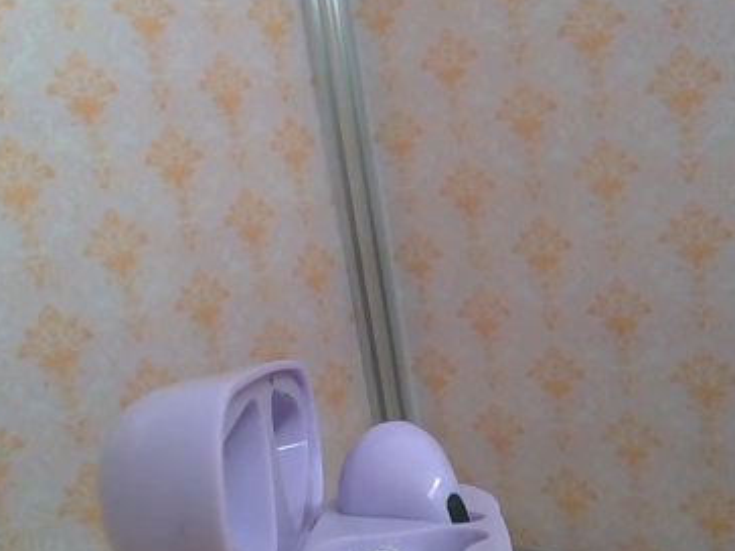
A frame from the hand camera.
**Could you estimate how far the point at (517,450) is from the camera?**
79.8 cm

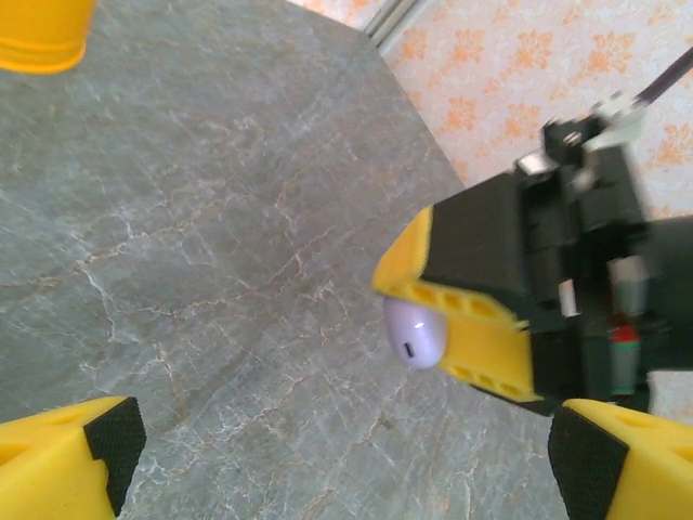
**Could you estimate how far the point at (511,133) is from the camera?**
60.5 cm

